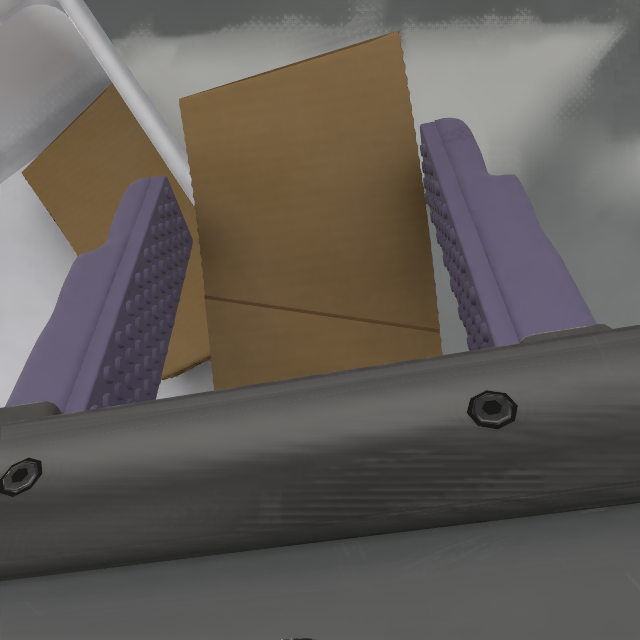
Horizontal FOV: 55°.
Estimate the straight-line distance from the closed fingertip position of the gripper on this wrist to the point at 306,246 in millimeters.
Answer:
15

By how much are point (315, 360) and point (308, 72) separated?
0.07 meters

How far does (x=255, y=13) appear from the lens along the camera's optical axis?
0.29m

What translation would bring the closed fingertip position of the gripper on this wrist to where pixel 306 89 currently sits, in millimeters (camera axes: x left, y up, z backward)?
(-2, 25, -5)

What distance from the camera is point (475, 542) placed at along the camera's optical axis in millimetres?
50

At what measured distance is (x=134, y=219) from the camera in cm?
13.1

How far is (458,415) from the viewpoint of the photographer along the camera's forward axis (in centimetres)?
6.1

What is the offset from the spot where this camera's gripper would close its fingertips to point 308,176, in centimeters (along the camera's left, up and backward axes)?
(-0.2, 0.3, -0.4)

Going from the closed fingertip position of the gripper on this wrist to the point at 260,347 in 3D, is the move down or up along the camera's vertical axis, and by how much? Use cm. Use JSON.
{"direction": "down", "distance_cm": 4.0}

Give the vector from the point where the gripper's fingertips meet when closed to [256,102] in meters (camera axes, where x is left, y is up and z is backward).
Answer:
(0.011, 0.023, -0.006)

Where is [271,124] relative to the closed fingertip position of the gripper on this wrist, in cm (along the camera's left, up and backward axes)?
(0.7, 1.7, -0.6)

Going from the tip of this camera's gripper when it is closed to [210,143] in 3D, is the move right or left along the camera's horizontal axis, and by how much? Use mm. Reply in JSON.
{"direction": "left", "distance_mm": 23}

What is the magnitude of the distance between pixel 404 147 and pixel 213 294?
0.06 m

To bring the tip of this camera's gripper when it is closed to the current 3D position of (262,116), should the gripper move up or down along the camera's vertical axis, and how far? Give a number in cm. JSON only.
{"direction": "up", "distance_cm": 1.9}

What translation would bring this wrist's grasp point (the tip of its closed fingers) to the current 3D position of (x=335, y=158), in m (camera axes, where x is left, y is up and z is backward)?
(-0.009, 0.008, -0.003)

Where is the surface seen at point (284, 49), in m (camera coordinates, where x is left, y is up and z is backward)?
(0.017, 0.130, -0.292)

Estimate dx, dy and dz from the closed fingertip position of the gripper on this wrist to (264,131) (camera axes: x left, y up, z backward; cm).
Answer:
(0.9, 1.5, -0.6)

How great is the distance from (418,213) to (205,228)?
0.177 ft

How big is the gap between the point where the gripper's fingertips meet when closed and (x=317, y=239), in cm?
1.4

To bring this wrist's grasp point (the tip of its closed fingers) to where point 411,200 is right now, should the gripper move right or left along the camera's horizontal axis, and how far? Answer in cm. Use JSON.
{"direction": "right", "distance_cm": 2.8}
